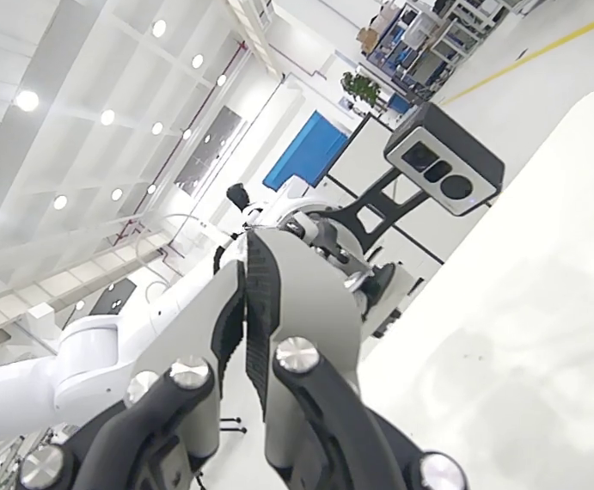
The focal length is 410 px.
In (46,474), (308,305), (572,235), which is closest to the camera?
(46,474)

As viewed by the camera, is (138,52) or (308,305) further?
(138,52)

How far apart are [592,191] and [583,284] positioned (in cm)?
12.4

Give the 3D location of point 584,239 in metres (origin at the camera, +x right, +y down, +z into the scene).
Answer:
(0.254, -0.005, 0.408)

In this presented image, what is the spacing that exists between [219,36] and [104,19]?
8.371 ft

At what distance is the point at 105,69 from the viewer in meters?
4.351

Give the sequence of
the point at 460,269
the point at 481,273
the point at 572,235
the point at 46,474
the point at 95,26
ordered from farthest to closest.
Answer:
the point at 95,26 > the point at 460,269 > the point at 481,273 > the point at 572,235 > the point at 46,474

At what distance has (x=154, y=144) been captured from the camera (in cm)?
622.9

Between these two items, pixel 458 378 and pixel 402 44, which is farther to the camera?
pixel 402 44

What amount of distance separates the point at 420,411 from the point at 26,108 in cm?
443.8

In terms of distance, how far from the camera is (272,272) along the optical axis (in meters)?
0.106

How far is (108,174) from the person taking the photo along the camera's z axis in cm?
563.1

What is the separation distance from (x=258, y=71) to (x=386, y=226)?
22.530 feet

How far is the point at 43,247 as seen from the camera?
506.3cm

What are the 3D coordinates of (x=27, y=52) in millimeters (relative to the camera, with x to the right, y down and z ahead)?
(-2321, -1706, 3216)

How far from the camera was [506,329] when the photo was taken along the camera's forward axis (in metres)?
0.419

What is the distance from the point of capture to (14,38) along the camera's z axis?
3.028m

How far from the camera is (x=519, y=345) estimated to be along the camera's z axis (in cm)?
38.9

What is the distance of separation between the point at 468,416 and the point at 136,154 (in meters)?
6.316

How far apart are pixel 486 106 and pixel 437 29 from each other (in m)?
2.162

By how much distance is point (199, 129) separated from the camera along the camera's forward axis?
648.6cm

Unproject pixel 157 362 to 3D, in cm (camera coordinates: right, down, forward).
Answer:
(-3.1, 2.6, 8.8)

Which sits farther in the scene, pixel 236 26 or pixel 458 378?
pixel 236 26
